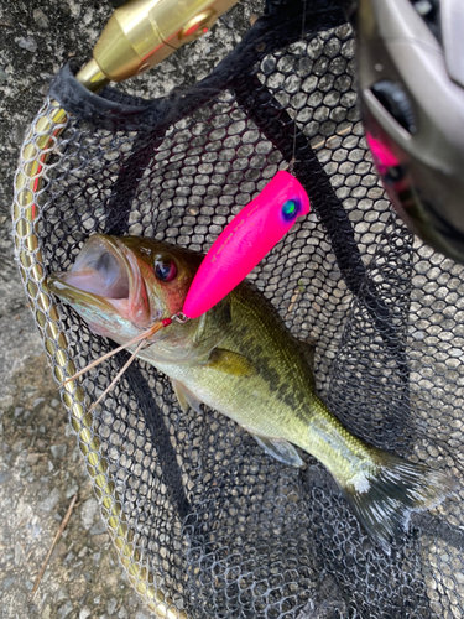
The straight-line distance between the fish at pixel (240, 372) and the pink fishing lure at pixel (246, 242) is 2.9 inches.
The camera is separated from the fish at pixel (240, 372) by 8.6 inches.
The depth of the point at (443, 150) is 4.5 inches.
In this image, the depth of the pink fishing lure at pixel (246, 242) is roughly 6.5 inches.
